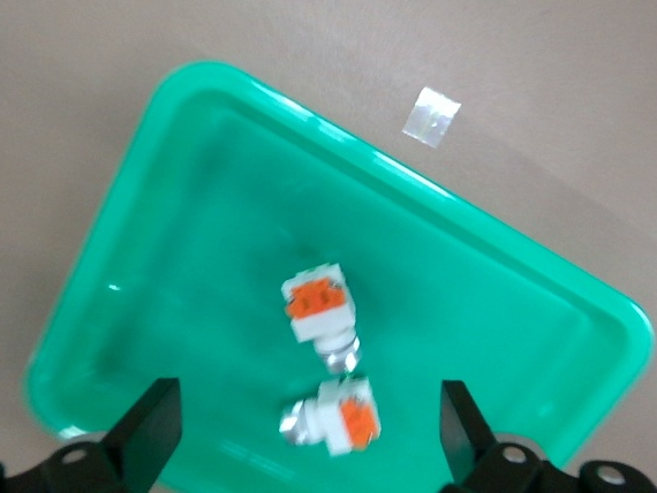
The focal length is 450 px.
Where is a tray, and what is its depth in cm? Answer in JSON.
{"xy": [142, 171], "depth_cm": 24.9}
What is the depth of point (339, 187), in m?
0.275
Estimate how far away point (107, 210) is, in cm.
25.5
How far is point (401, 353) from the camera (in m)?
0.307
